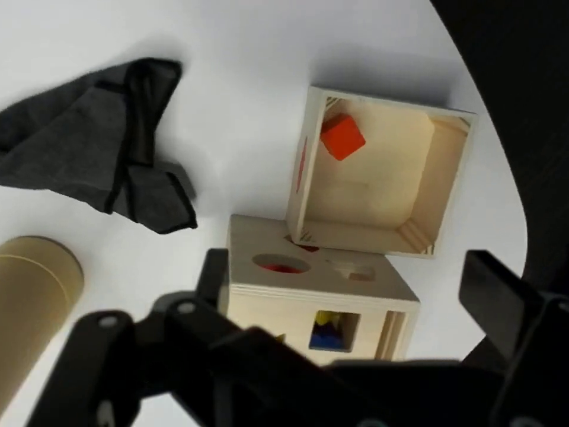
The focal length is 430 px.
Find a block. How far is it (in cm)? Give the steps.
Position in the image: (344, 138)
Edges: (330, 118), (352, 153)
Apparent size = √((352 − 330)² + (153 − 118)²) = 41 px
Actual size ≈ 3.7 cm
Depth = focal length × actual size ÷ apparent size = 430 × 3.7 ÷ 41 = 38.8 cm
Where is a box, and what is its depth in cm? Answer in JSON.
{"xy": [435, 172], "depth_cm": 40.9}
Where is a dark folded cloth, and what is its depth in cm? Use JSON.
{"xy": [75, 137], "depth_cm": 35.4}
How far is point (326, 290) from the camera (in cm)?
33.4
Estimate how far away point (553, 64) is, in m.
1.138
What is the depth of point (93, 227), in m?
0.425
